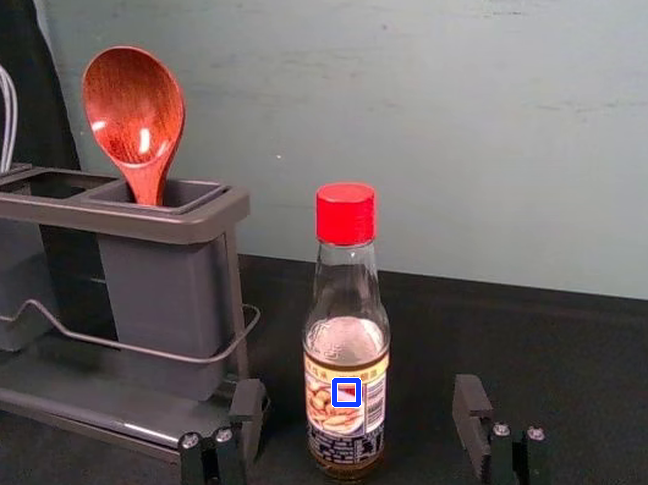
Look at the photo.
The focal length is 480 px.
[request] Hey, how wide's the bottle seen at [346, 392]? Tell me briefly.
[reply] 4.4 centimetres, roughly.
